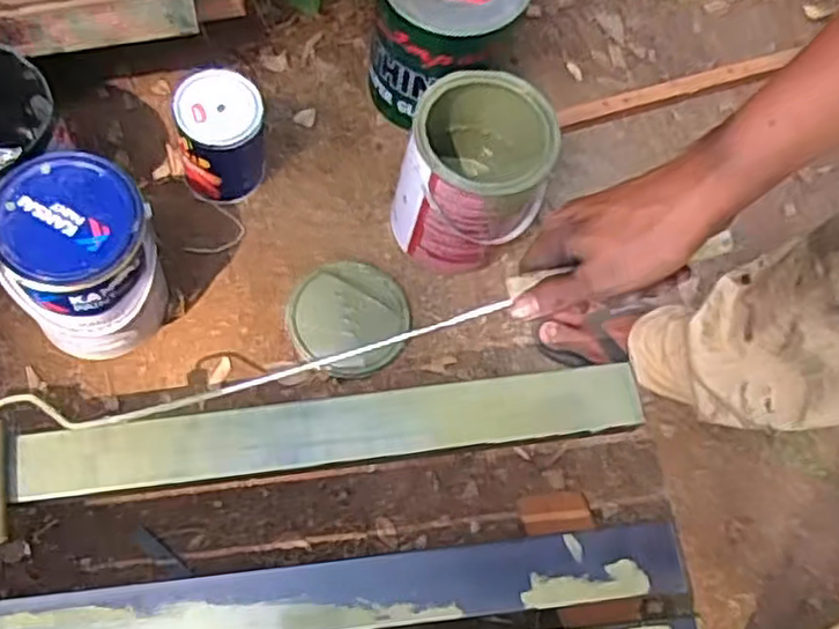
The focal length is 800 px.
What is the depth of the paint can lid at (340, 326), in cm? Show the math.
Edges: (285, 320), (412, 320)
Real size: about 16.2 cm
Size in the image = 412 - 285 = 127 px
Depth = focal length * real size / size in the image = 800 * 16.2 / 127 = 102.0 cm
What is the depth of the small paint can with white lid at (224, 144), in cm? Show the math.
Edges: (218, 68), (218, 203)
Real size: about 17.2 cm
Size in the image = 203 - 68 = 135 px
Depth = focal length * real size / size in the image = 800 * 17.2 / 135 = 101.9 cm
